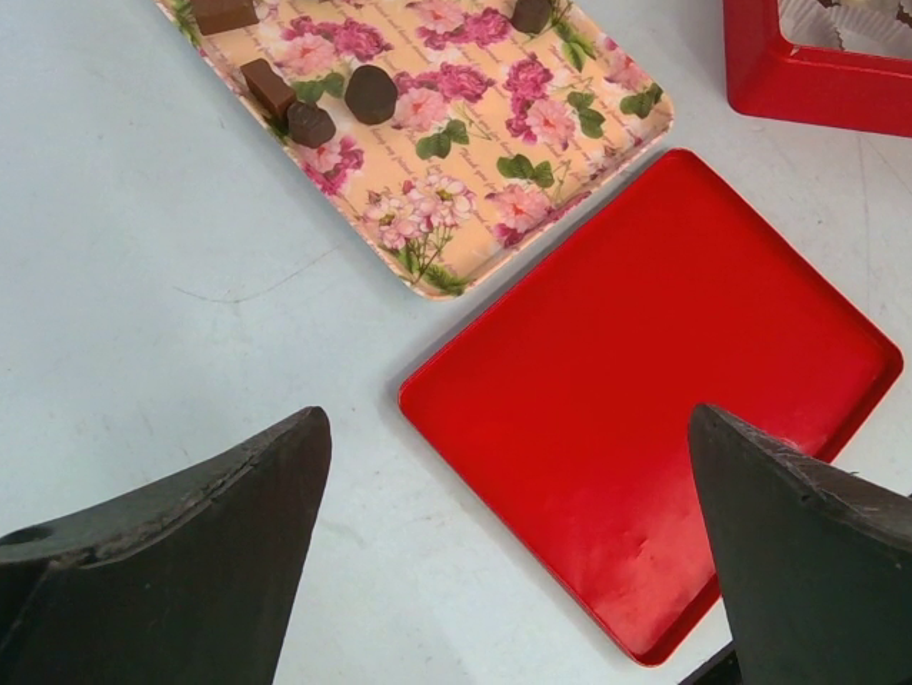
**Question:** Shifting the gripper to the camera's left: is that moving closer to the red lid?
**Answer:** No.

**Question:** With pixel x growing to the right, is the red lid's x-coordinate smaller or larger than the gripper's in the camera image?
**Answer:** Larger.

